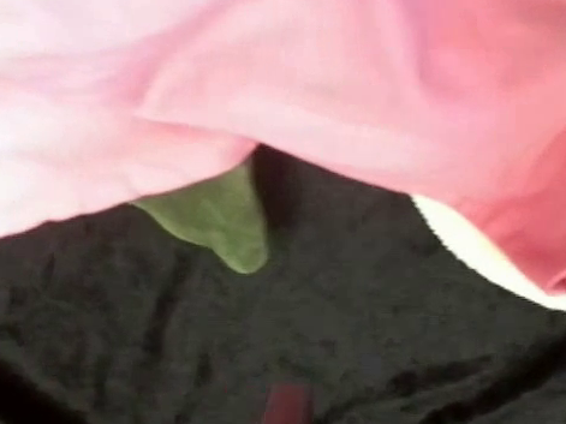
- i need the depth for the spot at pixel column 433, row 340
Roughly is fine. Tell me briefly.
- 35 centimeters.
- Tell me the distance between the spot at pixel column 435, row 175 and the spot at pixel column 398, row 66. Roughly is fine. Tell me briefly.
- It's about 4 centimeters.
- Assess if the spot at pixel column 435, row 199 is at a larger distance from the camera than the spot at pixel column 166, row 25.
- Yes.
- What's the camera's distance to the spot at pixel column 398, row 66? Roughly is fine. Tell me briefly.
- About 23 centimeters from the camera.
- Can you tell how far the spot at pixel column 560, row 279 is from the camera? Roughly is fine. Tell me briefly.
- Somewhere near 26 centimeters.
